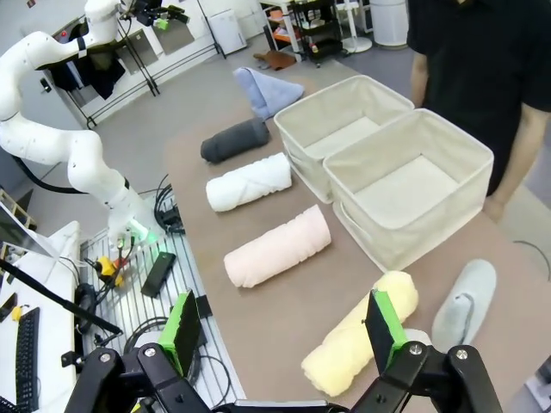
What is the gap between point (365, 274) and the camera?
57.5 centimetres

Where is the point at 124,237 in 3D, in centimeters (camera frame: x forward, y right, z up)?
(97.1, -51.1, -8.1)

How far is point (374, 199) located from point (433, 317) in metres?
0.29

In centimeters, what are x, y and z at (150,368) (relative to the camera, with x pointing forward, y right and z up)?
(8.7, -4.1, -5.0)

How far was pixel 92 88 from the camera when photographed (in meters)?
3.52

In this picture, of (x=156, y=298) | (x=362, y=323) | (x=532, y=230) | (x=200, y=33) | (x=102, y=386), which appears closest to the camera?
(x=102, y=386)

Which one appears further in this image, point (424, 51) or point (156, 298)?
point (156, 298)

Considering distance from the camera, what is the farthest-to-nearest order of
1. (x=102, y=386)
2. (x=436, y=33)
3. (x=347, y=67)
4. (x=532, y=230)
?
(x=347, y=67) → (x=532, y=230) → (x=436, y=33) → (x=102, y=386)

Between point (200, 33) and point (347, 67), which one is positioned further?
point (200, 33)

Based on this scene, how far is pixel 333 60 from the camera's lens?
9.578ft

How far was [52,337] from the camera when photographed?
78.8 centimetres

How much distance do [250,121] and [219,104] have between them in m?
2.27

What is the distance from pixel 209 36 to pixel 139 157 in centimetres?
206.3

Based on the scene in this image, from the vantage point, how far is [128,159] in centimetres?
287.8

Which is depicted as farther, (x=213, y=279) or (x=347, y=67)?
(x=347, y=67)

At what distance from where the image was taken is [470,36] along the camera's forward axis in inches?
19.11

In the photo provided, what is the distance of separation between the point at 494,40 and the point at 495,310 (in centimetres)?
51.8

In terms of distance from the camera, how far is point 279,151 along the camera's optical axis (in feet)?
2.86

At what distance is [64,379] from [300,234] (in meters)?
0.81

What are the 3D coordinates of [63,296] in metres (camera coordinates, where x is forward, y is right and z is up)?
(0.882, -0.736, -0.288)

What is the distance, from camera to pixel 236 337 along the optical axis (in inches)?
22.45

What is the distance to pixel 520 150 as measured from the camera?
56.4 centimetres

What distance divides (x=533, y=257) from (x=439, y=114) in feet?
3.80
